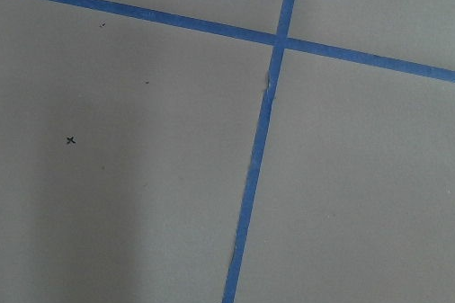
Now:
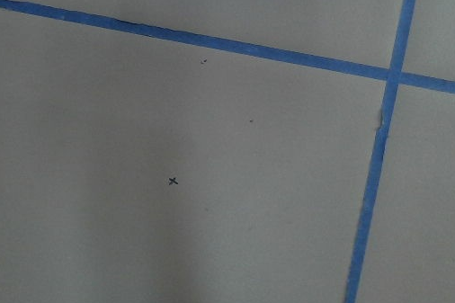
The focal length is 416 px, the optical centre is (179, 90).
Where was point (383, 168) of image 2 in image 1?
[270, 128]
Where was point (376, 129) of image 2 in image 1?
[263, 91]
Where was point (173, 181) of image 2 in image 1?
[70, 140]
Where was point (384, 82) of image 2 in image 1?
[271, 47]
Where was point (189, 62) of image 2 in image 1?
[88, 25]
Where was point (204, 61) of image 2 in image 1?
[102, 25]
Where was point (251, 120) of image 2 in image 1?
[147, 82]
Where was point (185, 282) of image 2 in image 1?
[82, 239]
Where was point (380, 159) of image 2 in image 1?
[267, 119]
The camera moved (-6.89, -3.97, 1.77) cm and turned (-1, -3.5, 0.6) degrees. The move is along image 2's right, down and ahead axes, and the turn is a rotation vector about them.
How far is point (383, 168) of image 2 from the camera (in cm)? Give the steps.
Match in image 1: (270, 128)
Lens distortion: small
With the camera's turn undone = (270, 128) rotated by (1, 3.5, -0.6) degrees = (297, 120)
Disparity in x = 297 - 383 = -86 px
Pixels from centre = 297 - 179 = 118 px
Depth = (focal length * move right - pixels from centre * move ahead) / disparity = (416 * (-6.89) - 118 * 1.77) / (-86) = (-2866.24 - 208.86) / (-86) = -3075.1 / (-86) = 35.8 cm
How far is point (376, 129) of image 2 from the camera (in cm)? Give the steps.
Match in image 1: (263, 91)
Lens distortion: small
With the camera's turn undone = (263, 91) rotated by (1, 3.5, -0.6) degrees = (290, 83)
Disparity in x = 290 - 376 = -86 px
Pixels from centre = 290 - 179 = 111 px
Depth = (focal length * move right - pixels from centre * move ahead) / disparity = (416 * (-6.89) - 111 * 1.77) / (-86) = (-2866.24 - 196.47) / (-86) = -3062.71 / (-86) = 35.6 cm
